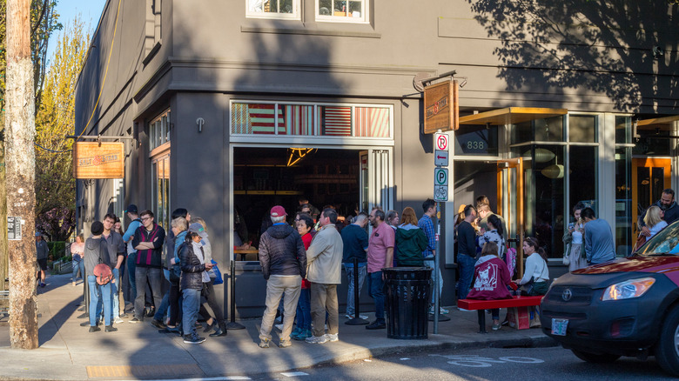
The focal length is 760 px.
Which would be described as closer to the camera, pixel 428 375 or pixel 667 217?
pixel 428 375

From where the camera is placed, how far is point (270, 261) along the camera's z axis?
33.4ft

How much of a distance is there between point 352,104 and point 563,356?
237 inches

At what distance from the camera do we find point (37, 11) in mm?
18984

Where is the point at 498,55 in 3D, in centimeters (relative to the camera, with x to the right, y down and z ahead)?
(304, -259, 1454)

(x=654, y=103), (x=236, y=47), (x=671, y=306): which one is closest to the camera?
(x=671, y=306)

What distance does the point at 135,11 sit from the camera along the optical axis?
58.4 ft

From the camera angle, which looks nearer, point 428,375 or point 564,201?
point 428,375

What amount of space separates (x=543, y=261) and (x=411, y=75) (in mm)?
4336

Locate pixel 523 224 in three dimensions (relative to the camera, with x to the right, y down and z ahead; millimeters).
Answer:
(3646, 681, 15055)

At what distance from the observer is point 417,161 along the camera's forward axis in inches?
549

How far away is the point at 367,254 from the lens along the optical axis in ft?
39.6

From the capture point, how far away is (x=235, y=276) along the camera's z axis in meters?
12.6

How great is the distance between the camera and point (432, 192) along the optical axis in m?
14.0

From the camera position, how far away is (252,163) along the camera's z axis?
1373cm

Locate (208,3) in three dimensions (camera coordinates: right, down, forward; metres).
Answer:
(-2.23, -3.19, 12.97)

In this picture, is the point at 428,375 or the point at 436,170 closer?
the point at 428,375

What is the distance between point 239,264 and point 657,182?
30.6 ft

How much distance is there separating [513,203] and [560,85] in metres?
2.49

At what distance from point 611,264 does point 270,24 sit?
7.28 metres

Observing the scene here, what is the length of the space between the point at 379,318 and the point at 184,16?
5996mm

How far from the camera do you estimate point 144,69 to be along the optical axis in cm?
1605

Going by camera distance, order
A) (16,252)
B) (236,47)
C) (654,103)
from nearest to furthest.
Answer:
1. (16,252)
2. (236,47)
3. (654,103)
